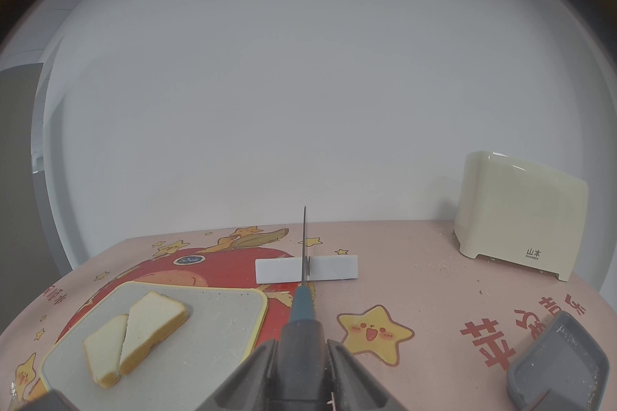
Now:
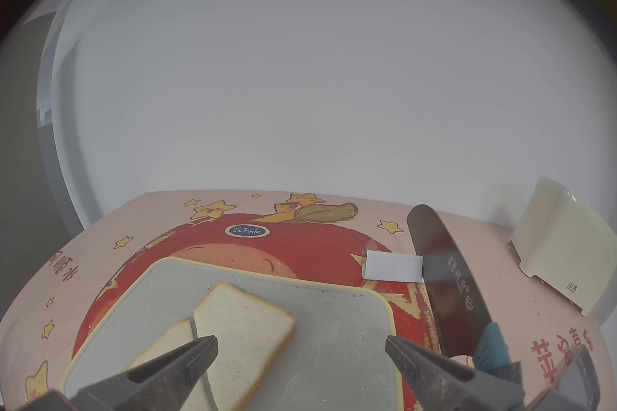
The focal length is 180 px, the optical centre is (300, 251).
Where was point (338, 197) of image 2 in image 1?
[276, 225]
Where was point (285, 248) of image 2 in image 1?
[209, 269]
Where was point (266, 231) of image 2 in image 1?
[202, 258]
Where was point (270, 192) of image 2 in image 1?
[221, 229]
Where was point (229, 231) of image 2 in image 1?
[176, 261]
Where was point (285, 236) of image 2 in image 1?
[214, 260]
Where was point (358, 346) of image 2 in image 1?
[226, 328]
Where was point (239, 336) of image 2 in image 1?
[150, 322]
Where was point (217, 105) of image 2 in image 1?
[173, 162]
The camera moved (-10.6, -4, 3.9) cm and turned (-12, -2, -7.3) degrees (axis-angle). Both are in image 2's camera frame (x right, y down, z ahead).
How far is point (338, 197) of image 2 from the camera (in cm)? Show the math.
Match in image 1: (276, 225)
Lens distortion: small
Without the rotation = (276, 225) rotated by (12, 2, 7.3) degrees = (287, 182)
Disparity in x = 287 - 338 = -51 px
Pixels from centre = 287 - 300 = -13 px
Depth = (focal length * move right - pixels from centre * move ahead) / disparity = (180 * (-10.6) - (-13) * 3.9) / (-51) = (-1908 - (-50.7)) / (-51) = -1857.3 / (-51) = 36.4 cm
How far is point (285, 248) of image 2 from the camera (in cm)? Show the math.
Match in image 1: (209, 269)
Lens distortion: too large to triangulate
Estimated depth ≈ 21.3 cm
